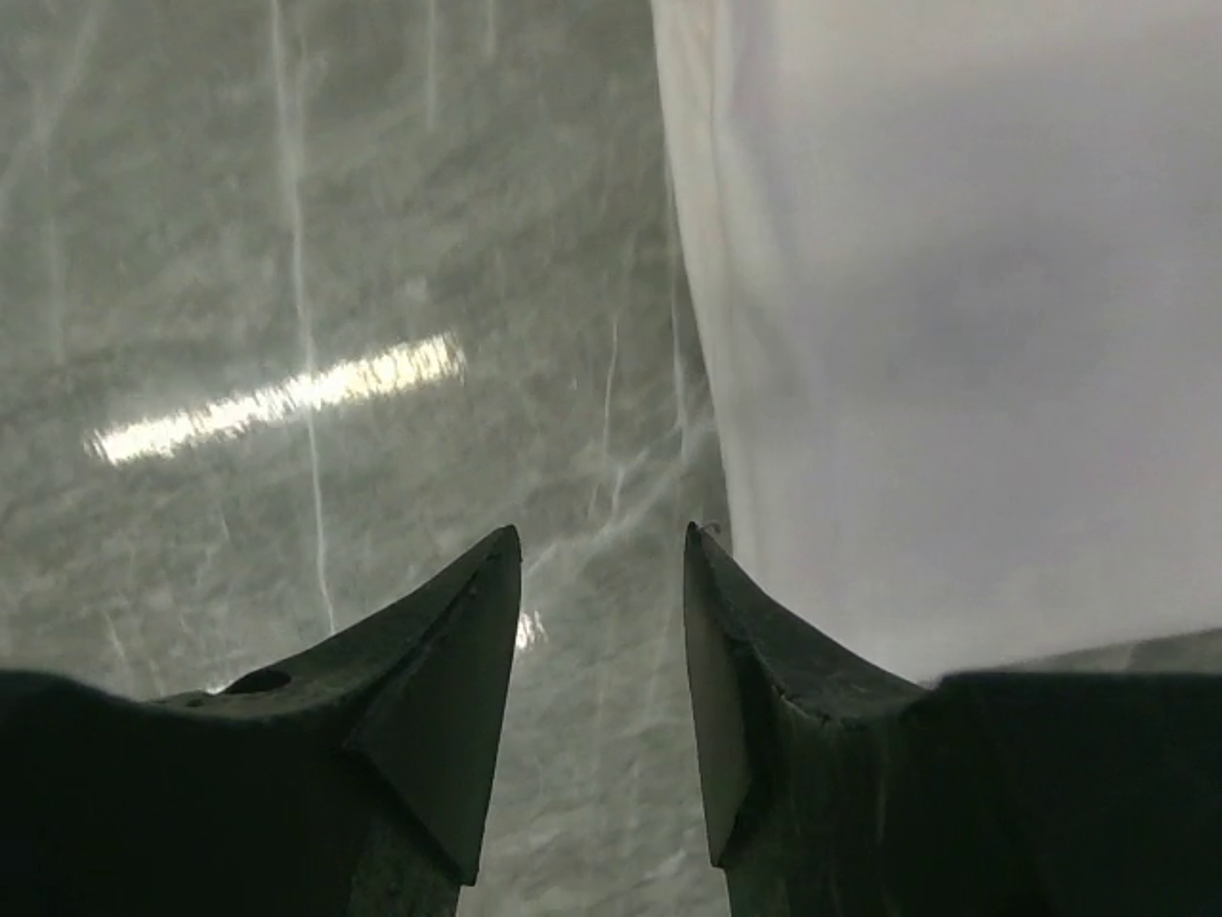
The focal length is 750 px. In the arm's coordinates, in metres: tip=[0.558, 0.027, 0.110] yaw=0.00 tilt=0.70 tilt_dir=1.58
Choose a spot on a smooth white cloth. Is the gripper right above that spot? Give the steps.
Smooth white cloth: at (951, 201)
Where the gripper would land: (616, 462)
Error right in the image: about 0.101 m
Error up in the image: about 0.079 m
Image right, in the arm's axes = (cos(yaw), sin(yaw)) = (cos(0.00), sin(0.00)) = (1.000, 0.000)
Image up, in the arm's axes = (-sin(yaw), cos(yaw)) = (0.000, 1.000)
Move = error right * image right + error up * image up = 0.101 * (1.000, 0.000) + 0.079 * (0.000, 1.000) = (0.101, 0.079) m
Goal = tip + move = (0.558, 0.027) + (0.101, 0.079) = (0.659, 0.106) m
Length of the move = sqrt(0.101^2 + 0.079^2) = 0.128 m
Lined up (within 0.02 m)? 0.128 >= 0.02, so no
